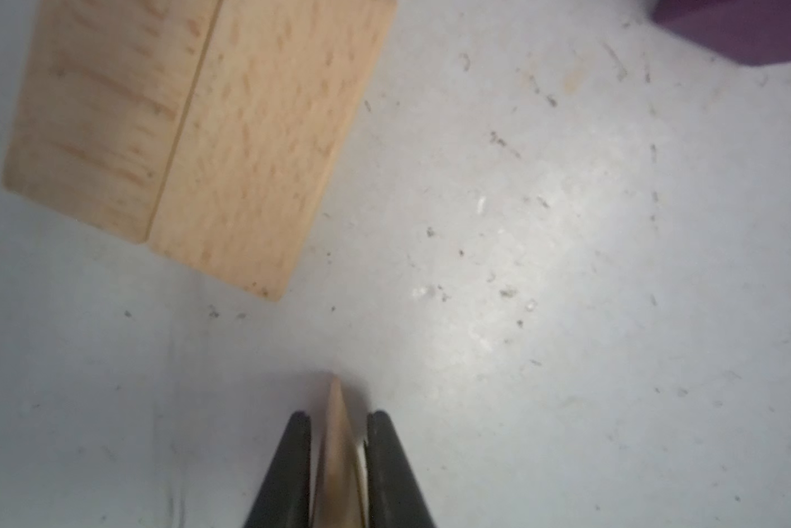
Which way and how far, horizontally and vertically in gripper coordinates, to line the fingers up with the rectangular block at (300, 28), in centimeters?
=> 0.7 centimeters to the left; 8.6 centimeters up.
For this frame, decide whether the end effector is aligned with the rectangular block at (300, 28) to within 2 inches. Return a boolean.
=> False
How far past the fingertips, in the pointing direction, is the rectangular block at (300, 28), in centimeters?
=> 0.9 centimeters.
